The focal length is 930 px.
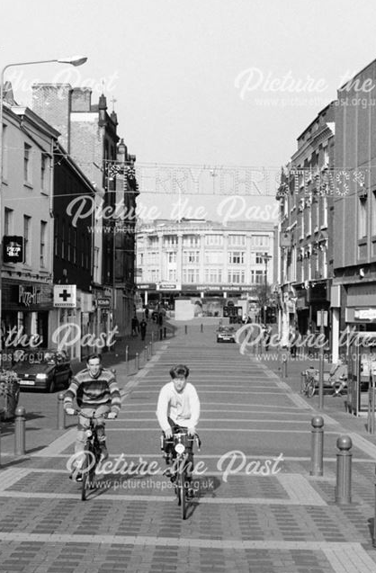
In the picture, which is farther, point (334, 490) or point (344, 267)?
point (344, 267)

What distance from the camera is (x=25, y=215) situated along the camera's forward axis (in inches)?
1473

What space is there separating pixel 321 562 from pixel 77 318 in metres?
42.0

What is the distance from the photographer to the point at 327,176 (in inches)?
1662

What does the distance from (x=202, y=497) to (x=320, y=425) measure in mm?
2315

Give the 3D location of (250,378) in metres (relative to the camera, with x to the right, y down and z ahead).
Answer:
(2.61, 3.83, 38.59)

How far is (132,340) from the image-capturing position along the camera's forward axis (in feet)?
250

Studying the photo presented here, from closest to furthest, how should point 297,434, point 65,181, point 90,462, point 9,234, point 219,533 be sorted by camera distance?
point 219,533
point 90,462
point 297,434
point 9,234
point 65,181

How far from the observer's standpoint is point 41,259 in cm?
4051

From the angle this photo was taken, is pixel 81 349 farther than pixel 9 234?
Yes

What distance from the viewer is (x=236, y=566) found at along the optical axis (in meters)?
8.43

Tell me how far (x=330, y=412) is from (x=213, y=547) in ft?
54.7

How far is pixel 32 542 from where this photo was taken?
9.15m

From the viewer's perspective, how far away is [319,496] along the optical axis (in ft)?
39.4

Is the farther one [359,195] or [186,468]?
[359,195]

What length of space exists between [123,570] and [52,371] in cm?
2278

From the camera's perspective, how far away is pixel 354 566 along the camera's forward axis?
27.8ft

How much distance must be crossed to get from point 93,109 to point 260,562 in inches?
2392

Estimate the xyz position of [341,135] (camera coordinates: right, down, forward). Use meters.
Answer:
(6.40, -6.29, 39.29)

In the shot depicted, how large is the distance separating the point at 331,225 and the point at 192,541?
127 feet

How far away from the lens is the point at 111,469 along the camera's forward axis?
47.5 feet

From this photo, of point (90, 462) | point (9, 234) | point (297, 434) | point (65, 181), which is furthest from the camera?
point (65, 181)

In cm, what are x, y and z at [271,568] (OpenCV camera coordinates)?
(76, 257, 834)
